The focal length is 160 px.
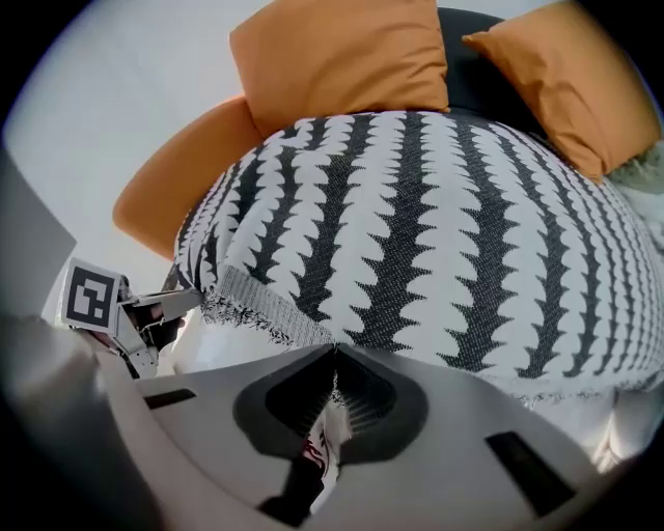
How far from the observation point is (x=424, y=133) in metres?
0.127

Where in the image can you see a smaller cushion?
(551,74)

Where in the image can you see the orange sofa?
(170, 188)

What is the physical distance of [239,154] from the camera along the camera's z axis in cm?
33.1

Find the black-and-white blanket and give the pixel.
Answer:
(437, 207)

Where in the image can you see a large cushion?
(342, 52)

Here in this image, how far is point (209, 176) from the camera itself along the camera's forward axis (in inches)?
11.42
